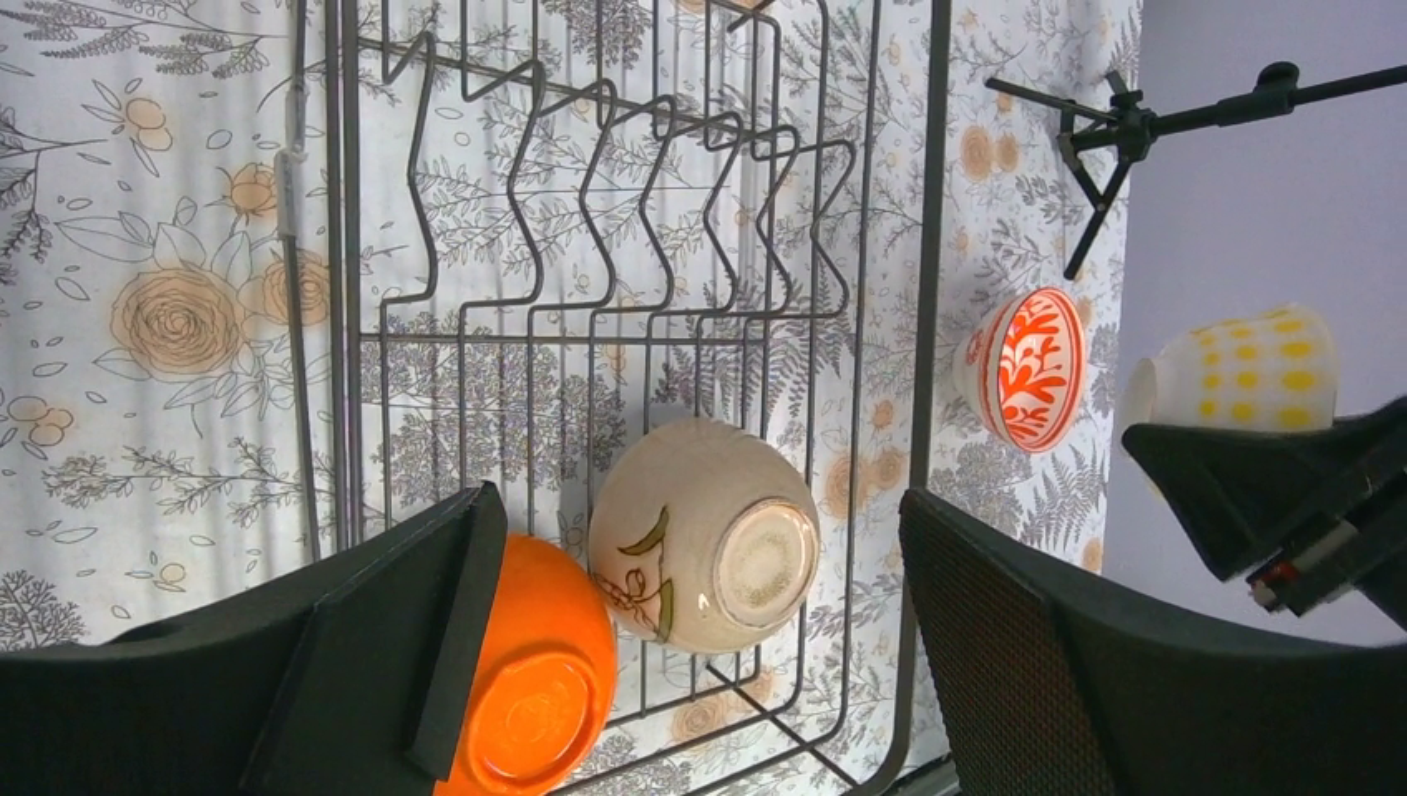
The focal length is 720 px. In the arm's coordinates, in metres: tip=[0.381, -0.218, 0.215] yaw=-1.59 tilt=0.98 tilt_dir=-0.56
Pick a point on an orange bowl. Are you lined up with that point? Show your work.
Orange bowl: pixel (545, 672)
Spot straight below the gripper: (421, 417)
Error right in the image ≈ 0.020 m
Error up in the image ≈ -0.091 m
Image right, in the arm's axes = (cos(yaw), sin(yaw)) = (cos(-1.59), sin(-1.59)) = (-0.019, -1.000)
Image up, in the arm's axes = (-sin(yaw), cos(yaw)) = (1.000, -0.019)
Move = error right × image right + error up × image up = 0.020 × (-0.019, -1.000) + (-0.091) × (1.000, -0.019) = (-0.091, -0.018) m
New position = tip + move = (0.381, -0.218) + (-0.091, -0.018) = (0.290, -0.236) m
Distance to move = √((-0.091)² + (-0.018)²) = 0.093 m
Lined up (within 0.02 m)? 0.093 ≥ 0.02, so no
